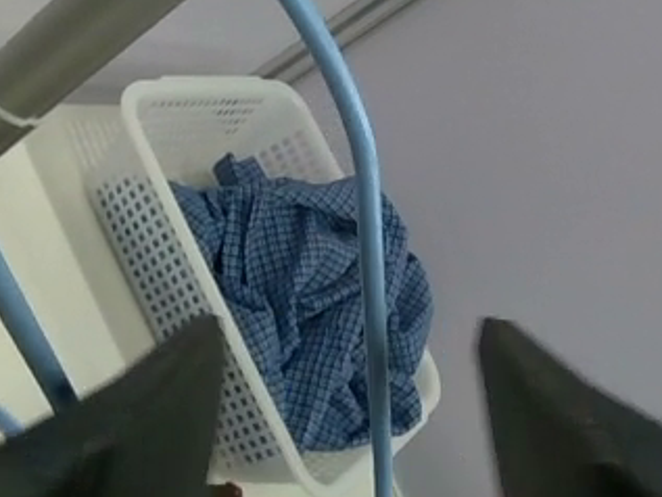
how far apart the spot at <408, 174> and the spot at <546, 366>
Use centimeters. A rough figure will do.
77 centimeters
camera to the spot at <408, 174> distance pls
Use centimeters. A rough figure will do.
Around 88 centimeters.
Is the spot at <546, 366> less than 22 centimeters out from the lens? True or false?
True
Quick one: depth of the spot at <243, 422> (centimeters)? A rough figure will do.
It's about 61 centimeters away.
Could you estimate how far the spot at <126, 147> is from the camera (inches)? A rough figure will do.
Estimated at 25 inches.
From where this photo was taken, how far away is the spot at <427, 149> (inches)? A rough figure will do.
Close to 34 inches.
